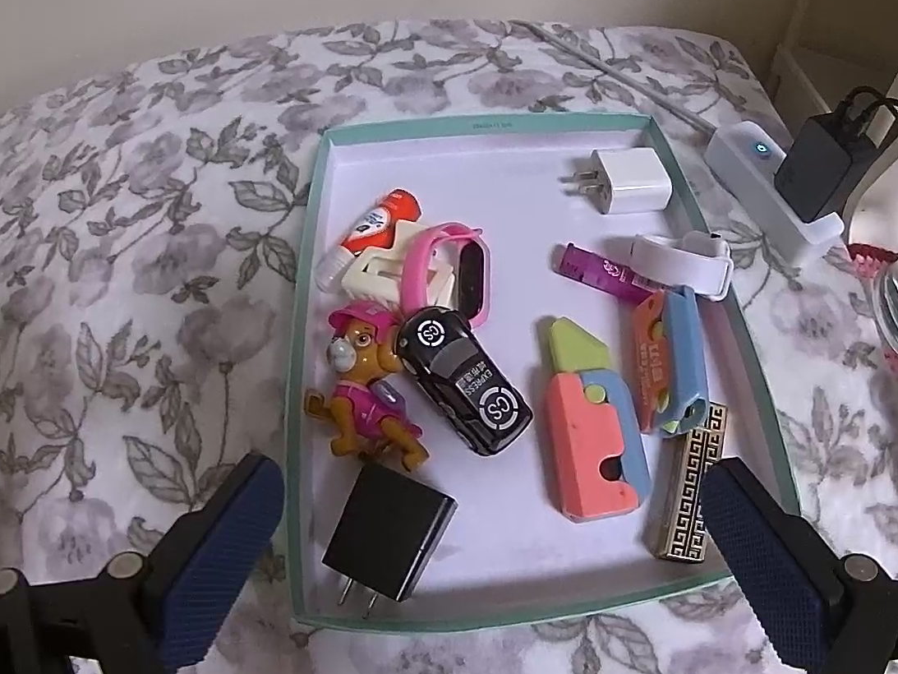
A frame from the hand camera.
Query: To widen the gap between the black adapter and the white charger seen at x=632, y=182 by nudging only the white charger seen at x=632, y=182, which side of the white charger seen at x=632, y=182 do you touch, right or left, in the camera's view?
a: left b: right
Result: b
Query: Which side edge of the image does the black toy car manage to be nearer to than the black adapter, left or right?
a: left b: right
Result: a
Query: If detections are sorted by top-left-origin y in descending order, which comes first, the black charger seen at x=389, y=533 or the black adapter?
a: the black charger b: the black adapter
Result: a
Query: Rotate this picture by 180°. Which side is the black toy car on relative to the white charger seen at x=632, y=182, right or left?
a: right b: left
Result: a
